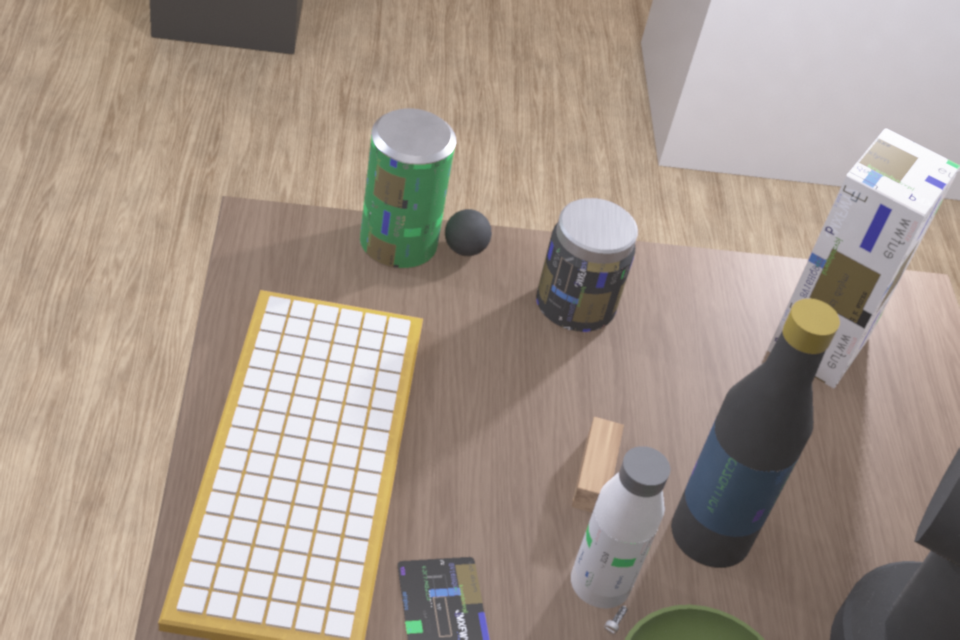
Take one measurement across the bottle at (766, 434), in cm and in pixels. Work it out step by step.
Actual size: about 5.7 cm
Edge pixels: (719, 412), (801, 452)
Size in pixels = sqrt((801 - 719)^2 + (452 - 412)^2) = 91 px
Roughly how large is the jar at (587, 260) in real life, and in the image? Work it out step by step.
Actual size: about 10.8 cm
Edge pixels: (566, 328), (606, 201)
Size in pixels = sqrt((606 - 566)^2 + (328 - 201)^2) = 133 px
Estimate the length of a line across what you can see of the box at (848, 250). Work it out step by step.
Actual size: about 6.7 cm
Edge pixels: (819, 235), (899, 278)
Size in pixels = sqrt((899 - 819)^2 + (278 - 235)^2) = 91 px
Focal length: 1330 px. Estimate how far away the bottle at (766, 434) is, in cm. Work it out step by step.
Distance from the camera = focal length * actual size / size in pixels = 1330 * 5.7 / 91 = 83.3 cm
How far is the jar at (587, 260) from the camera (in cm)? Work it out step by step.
Distance from the camera = focal length * actual size / size in pixels = 1330 * 10.8 / 133 = 108.0 cm
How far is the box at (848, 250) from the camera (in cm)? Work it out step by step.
Distance from the camera = focal length * actual size / size in pixels = 1330 * 6.7 / 91 = 97.9 cm
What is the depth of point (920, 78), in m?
2.124
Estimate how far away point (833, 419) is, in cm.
106.3
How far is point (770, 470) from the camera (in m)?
0.865
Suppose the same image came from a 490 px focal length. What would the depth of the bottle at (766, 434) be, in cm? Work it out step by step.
Distance from the camera = focal length * actual size / size in pixels = 490 * 5.7 / 91 = 30.7 cm
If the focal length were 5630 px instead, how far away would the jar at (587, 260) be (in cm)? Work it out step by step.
Distance from the camera = focal length * actual size / size in pixels = 5630 * 10.8 / 133 = 457.2 cm
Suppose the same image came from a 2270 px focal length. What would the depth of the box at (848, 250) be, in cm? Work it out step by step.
Distance from the camera = focal length * actual size / size in pixels = 2270 * 6.7 / 91 = 167.1 cm
